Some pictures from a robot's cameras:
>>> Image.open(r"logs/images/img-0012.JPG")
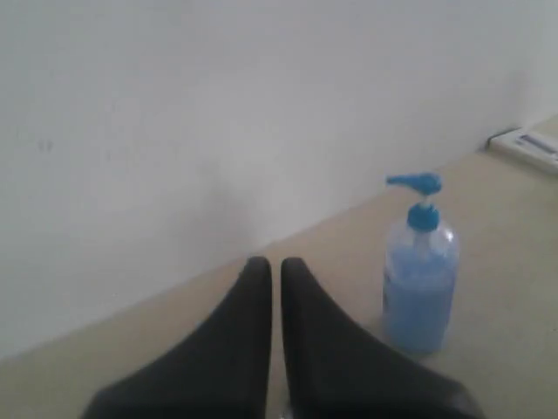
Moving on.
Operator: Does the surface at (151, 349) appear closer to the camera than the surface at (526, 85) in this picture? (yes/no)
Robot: Yes
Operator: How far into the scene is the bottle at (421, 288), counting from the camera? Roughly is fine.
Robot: 462 millimetres
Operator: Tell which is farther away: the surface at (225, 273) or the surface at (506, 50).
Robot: The surface at (506, 50)
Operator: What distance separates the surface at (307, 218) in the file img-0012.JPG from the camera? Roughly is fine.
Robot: 853 millimetres
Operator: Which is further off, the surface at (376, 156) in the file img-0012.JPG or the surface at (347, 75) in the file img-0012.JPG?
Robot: The surface at (376, 156) in the file img-0012.JPG
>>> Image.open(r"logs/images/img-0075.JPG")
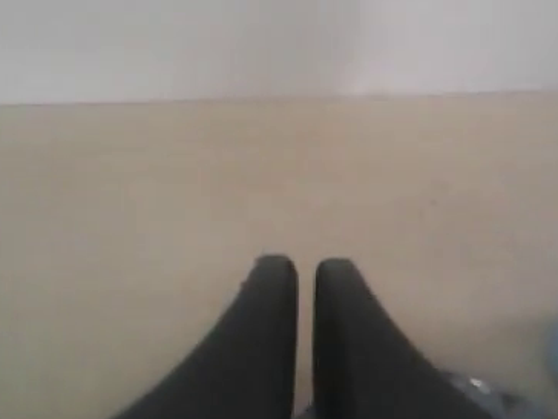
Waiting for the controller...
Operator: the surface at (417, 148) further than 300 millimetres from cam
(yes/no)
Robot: Yes
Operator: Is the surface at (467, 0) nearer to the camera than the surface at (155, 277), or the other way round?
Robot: The surface at (155, 277)
